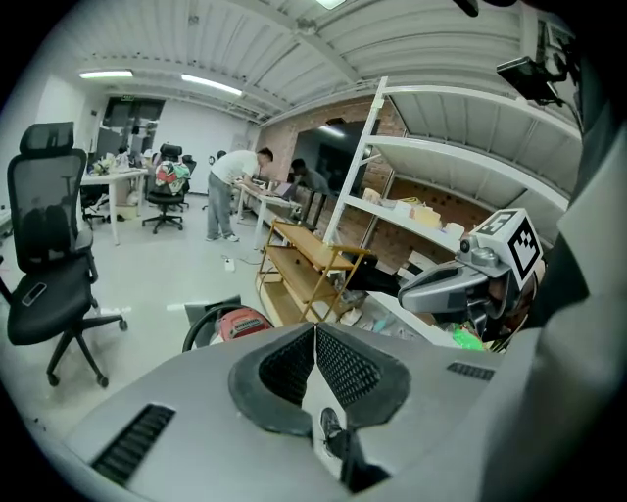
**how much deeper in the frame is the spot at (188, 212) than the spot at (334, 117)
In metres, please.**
0.62 meters.

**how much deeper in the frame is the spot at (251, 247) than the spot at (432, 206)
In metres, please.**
1.03 meters.

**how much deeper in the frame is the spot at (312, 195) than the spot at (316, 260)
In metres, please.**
1.01 meters.

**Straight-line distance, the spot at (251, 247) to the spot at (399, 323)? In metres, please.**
2.05 meters.

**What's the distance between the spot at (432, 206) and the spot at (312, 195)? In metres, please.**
1.28 meters.

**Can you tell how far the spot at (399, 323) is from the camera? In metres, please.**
1.09 meters.

